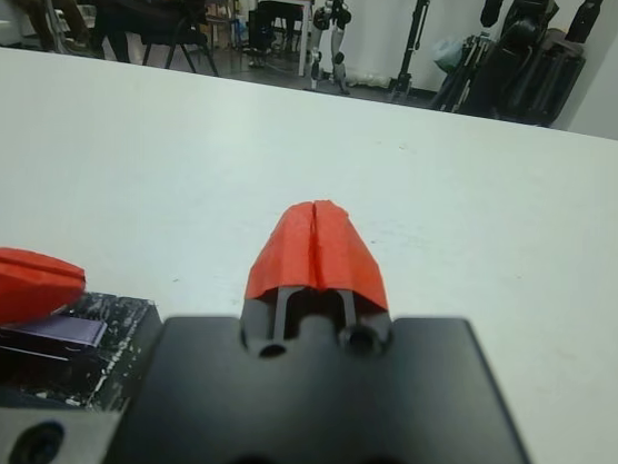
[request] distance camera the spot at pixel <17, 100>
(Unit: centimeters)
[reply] Roughly 45.0 cm.
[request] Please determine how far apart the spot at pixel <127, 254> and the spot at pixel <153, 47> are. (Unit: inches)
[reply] Best guess: 131.1 in.
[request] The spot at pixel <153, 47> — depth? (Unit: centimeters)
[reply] It's roughly 289.1 cm from the lens.
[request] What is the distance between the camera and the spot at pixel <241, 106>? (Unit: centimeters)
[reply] Depth: 51.4 cm.
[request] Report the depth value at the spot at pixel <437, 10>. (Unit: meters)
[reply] It's 3.001 m away.
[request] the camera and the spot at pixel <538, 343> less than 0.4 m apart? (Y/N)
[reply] Y
